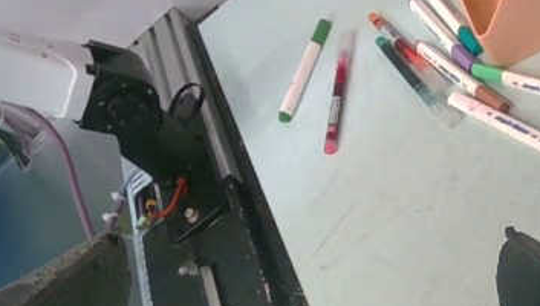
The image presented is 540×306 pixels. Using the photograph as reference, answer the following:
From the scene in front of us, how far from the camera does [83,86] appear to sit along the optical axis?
0.595 meters

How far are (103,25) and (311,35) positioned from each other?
1.177 ft

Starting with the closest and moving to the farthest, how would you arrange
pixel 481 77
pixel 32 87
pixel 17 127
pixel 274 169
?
1. pixel 481 77
2. pixel 32 87
3. pixel 274 169
4. pixel 17 127

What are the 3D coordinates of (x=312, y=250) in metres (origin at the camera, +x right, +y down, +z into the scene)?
(0.036, 0.080, 0.540)

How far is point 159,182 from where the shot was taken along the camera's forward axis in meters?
0.691

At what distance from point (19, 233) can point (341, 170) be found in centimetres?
48.5

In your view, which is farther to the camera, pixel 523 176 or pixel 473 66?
pixel 473 66

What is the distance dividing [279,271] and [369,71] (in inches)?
8.03

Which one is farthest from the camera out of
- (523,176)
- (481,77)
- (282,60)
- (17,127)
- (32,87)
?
(17,127)

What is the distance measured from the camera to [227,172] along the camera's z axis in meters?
0.652

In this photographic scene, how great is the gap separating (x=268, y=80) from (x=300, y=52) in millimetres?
45

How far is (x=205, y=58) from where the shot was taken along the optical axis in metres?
0.817

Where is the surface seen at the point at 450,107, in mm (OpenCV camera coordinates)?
(146, -36, 525)

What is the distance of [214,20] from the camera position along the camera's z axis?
2.790ft

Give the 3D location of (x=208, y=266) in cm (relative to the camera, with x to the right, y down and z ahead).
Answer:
(-5.5, 10.4, 60.3)

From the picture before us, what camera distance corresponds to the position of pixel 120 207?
0.744m

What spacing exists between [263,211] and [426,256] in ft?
0.600

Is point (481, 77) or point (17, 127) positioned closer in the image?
point (481, 77)

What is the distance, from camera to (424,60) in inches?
22.40

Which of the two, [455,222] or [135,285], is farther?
[135,285]

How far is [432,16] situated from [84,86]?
1.034 ft

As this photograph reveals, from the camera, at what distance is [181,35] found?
876 mm

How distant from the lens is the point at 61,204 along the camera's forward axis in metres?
0.832
